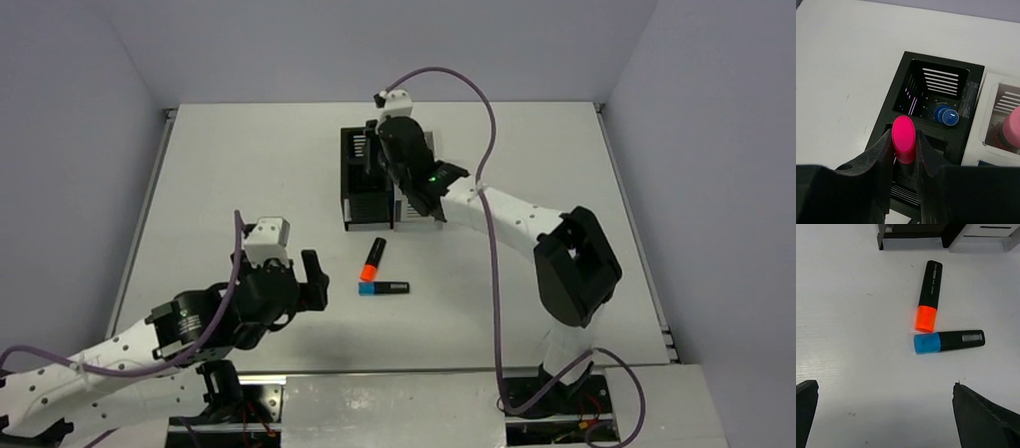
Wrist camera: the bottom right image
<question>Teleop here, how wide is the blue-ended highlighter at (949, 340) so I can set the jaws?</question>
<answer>0.026 metres</answer>
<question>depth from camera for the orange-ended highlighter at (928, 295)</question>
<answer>0.341 metres</answer>
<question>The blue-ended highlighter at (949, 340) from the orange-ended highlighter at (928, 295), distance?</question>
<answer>0.068 metres</answer>
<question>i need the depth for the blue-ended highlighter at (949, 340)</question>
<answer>0.338 metres</answer>
